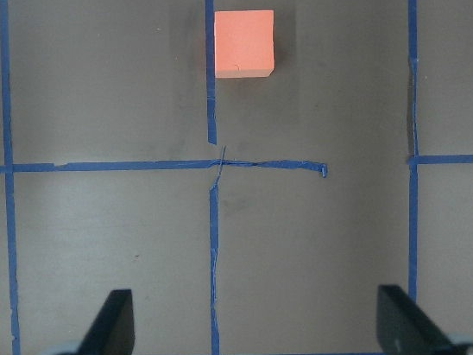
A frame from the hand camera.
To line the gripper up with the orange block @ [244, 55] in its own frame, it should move 1 cm to the right and 13 cm up.
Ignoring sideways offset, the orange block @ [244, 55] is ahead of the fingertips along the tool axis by 27 cm.
